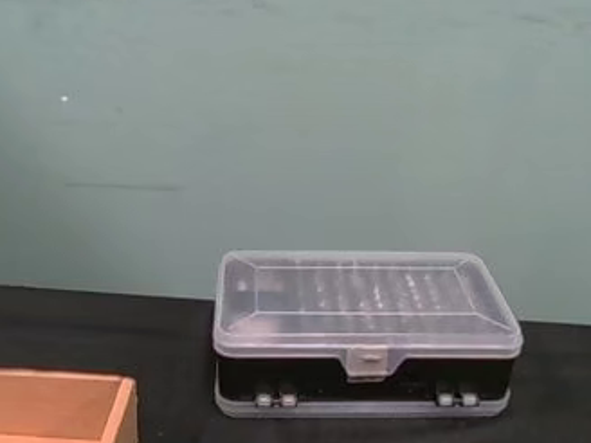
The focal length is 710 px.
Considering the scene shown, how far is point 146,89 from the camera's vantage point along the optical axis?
26.70 inches

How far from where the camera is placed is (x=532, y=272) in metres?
0.743

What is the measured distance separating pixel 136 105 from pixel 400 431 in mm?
443

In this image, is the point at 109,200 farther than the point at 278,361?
Yes

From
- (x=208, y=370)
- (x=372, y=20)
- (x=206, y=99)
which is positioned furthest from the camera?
(x=206, y=99)

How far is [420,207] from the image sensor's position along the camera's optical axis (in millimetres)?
717

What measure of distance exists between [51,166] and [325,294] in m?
0.440

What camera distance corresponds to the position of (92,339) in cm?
41.6

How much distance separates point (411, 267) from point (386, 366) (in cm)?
7.9

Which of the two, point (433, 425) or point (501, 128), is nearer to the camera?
point (433, 425)

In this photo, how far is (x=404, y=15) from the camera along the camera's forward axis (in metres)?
0.633

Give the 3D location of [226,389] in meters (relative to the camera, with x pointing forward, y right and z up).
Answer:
(0.358, -0.036, -0.087)

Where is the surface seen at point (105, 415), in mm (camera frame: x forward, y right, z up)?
(336, -93, -94)

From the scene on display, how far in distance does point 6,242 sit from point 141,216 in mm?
159

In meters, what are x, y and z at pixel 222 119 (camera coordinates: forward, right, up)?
(0.687, -0.070, 0.096)

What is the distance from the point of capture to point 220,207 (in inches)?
28.80

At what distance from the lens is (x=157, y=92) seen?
0.678 metres

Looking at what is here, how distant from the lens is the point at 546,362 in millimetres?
419

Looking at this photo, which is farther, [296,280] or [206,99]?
[206,99]

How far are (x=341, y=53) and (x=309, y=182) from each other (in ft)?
0.429

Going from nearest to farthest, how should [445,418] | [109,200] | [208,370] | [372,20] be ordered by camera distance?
[445,418] < [208,370] < [372,20] < [109,200]

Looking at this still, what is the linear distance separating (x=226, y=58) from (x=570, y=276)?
41.1 centimetres

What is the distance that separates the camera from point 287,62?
0.659m
